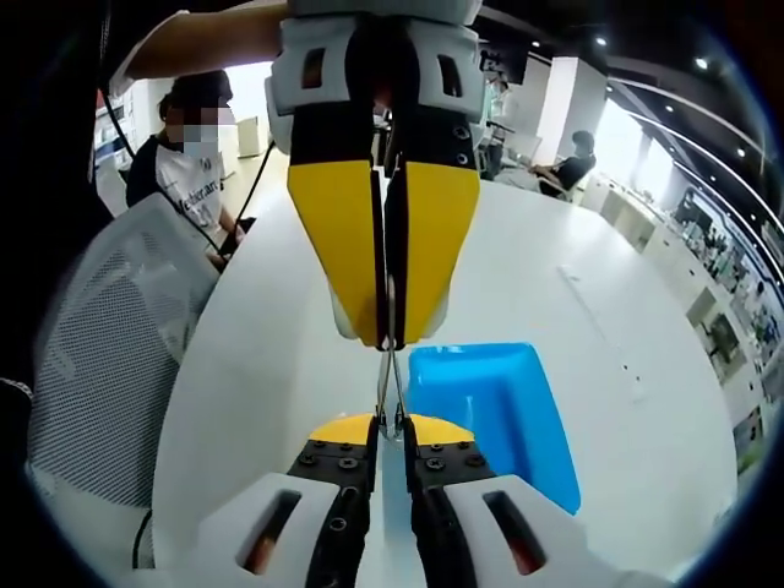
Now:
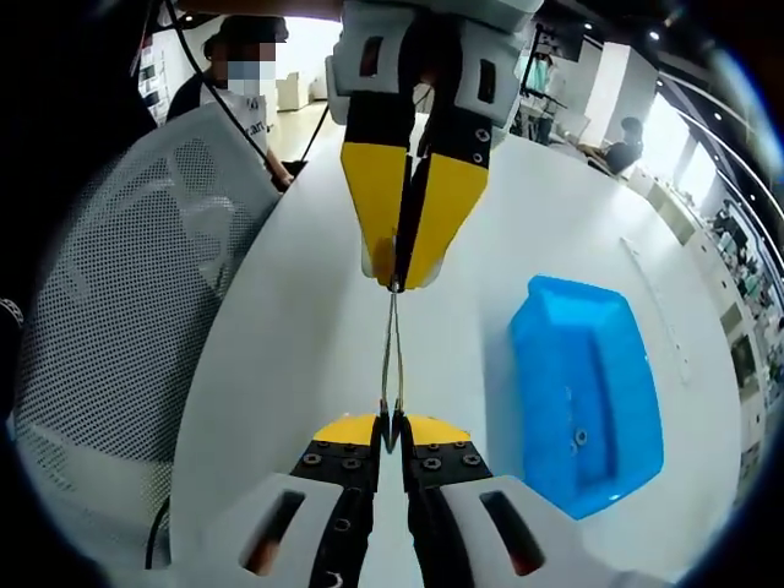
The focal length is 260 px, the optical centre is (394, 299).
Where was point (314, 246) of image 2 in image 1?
[244, 323]
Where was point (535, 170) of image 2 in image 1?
hidden
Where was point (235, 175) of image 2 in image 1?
[180, 259]
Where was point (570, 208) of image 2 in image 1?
[498, 248]
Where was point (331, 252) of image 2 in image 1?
[257, 329]
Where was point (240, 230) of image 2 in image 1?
[188, 308]
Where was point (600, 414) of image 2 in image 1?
[513, 455]
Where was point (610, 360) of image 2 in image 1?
[522, 404]
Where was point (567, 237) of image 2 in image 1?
[489, 280]
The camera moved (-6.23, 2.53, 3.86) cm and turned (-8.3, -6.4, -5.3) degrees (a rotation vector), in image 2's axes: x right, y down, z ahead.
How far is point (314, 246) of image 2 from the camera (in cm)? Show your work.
Match in image 1: (244, 323)
Lens distortion: too large to triangulate
Depth by eye ≈ 23.8 cm
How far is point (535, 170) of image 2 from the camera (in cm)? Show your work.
Match in image 1: hidden, so can't triangulate
Depth by eye ≈ 43.9 cm
